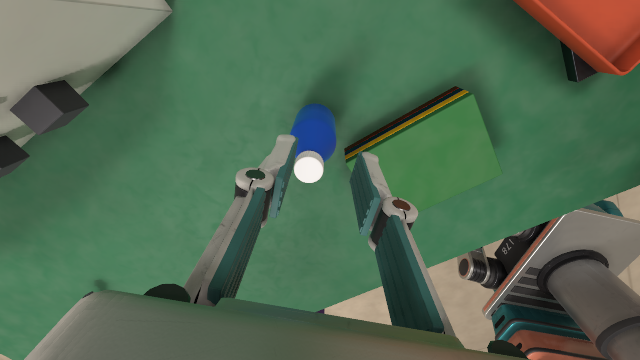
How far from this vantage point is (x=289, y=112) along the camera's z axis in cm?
41.4

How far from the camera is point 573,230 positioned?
0.789 metres

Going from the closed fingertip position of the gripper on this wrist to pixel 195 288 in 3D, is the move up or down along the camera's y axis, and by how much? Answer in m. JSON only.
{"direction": "down", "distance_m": 0.035}

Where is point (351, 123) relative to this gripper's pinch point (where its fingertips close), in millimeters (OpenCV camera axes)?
(44, -80, 247)

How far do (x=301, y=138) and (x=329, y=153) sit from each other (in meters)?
0.038

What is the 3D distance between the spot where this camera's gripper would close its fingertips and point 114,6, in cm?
26.3

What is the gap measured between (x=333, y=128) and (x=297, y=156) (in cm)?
8.3

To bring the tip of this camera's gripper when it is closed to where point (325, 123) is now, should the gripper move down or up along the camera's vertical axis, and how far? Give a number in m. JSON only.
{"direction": "up", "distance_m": 0.063}

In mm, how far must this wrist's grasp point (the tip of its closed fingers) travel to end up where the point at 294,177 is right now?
297

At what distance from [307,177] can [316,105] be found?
5.87 inches

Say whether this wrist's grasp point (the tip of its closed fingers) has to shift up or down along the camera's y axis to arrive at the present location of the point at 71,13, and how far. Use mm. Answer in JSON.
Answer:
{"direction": "up", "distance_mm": 131}

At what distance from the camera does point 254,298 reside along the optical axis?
61.2cm

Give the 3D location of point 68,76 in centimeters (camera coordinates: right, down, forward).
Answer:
(-29.6, -12.2, 32.9)

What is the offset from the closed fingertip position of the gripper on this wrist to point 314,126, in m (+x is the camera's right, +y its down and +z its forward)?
(-0.009, -0.057, 0.151)

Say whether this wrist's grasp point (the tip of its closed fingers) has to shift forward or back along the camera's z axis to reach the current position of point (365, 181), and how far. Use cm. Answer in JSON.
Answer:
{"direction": "back", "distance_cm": 2.0}

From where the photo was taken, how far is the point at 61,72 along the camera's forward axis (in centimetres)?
30.9

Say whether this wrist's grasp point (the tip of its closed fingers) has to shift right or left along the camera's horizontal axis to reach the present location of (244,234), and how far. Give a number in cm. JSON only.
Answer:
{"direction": "left", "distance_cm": 2.8}

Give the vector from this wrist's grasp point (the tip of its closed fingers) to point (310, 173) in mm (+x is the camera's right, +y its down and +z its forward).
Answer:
(-12, -2, 109)

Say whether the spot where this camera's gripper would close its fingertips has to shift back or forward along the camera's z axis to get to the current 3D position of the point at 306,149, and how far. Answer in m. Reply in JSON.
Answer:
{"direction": "forward", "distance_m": 0.125}

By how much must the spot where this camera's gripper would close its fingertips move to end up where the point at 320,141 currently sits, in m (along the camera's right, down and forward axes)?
(-0.002, -0.038, 0.138)
